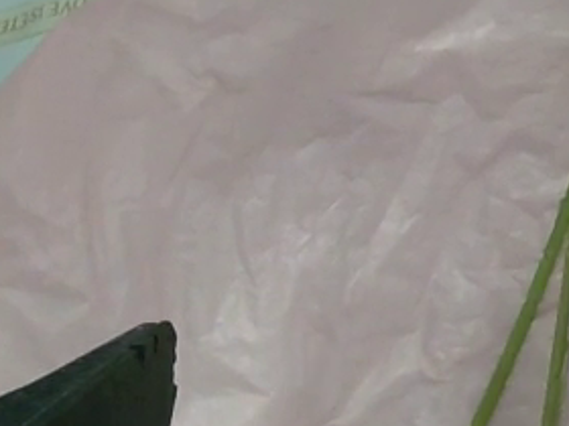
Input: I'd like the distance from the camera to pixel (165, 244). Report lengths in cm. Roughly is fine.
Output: Approximately 38 cm
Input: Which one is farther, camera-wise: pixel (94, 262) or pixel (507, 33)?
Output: Pixel (94, 262)
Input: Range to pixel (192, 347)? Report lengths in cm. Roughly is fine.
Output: Approximately 35 cm
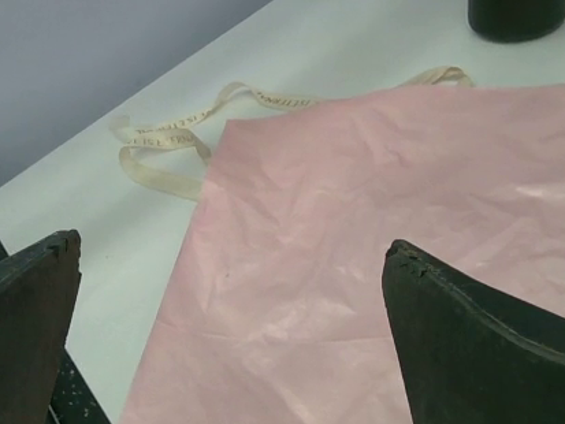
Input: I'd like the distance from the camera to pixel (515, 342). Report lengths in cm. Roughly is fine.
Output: Approximately 8 cm
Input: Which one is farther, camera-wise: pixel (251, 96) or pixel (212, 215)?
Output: Pixel (251, 96)
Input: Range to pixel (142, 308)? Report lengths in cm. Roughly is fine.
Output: Approximately 46 cm
